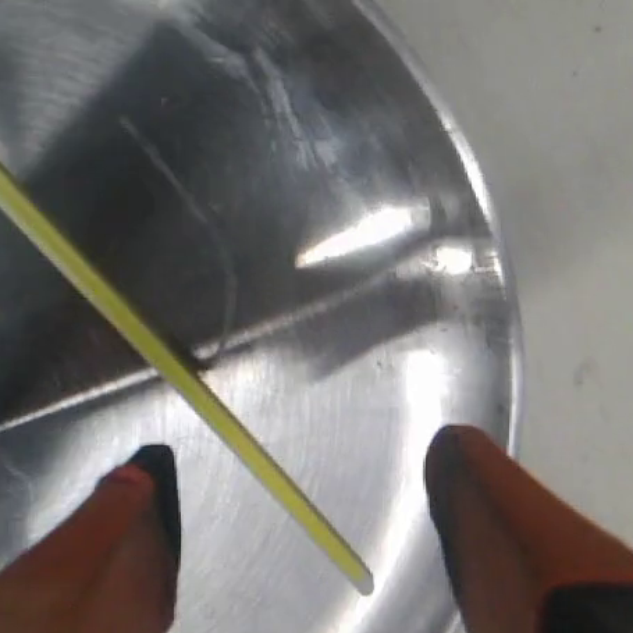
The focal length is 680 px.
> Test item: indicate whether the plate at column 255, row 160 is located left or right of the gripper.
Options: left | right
left
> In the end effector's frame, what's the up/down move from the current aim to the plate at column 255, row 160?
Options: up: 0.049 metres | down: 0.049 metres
up: 0.049 metres
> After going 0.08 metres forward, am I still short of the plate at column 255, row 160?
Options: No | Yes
No
